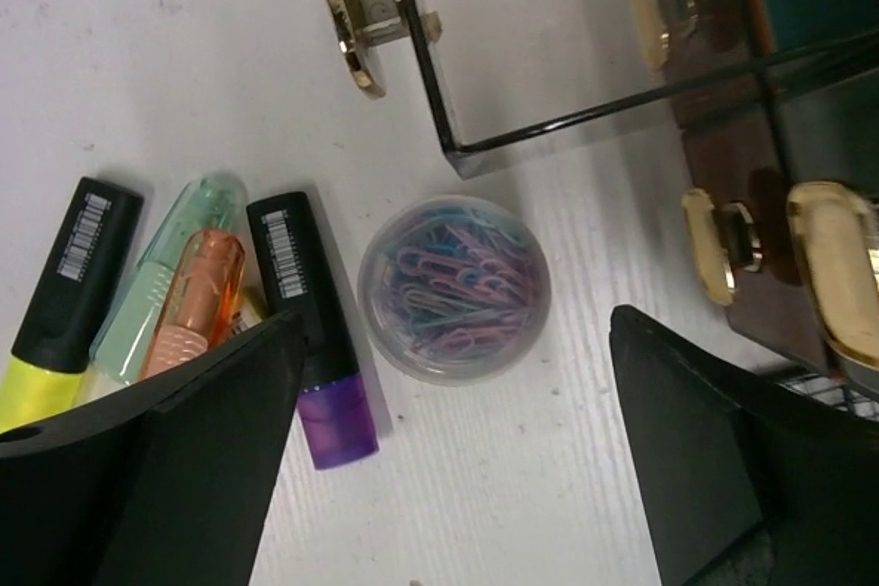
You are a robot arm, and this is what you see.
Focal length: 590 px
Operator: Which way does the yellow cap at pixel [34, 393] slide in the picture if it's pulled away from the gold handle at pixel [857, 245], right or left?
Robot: Left.
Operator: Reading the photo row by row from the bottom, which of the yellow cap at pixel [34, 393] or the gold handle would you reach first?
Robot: The yellow cap.
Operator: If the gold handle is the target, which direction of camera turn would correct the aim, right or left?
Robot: Right.
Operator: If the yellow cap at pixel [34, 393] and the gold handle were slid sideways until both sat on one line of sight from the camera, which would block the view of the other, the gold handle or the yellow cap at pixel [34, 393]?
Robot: The gold handle.
